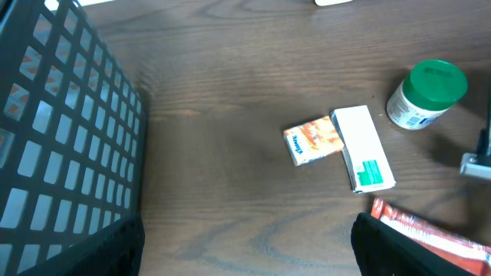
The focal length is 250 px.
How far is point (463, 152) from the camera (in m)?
0.356
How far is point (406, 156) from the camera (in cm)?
36.2
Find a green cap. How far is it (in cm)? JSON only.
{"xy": [435, 83], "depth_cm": 31.4}
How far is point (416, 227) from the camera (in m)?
0.323
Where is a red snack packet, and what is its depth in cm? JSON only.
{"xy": [468, 254], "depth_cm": 30.5}
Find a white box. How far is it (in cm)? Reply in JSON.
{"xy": [365, 159], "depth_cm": 34.5}
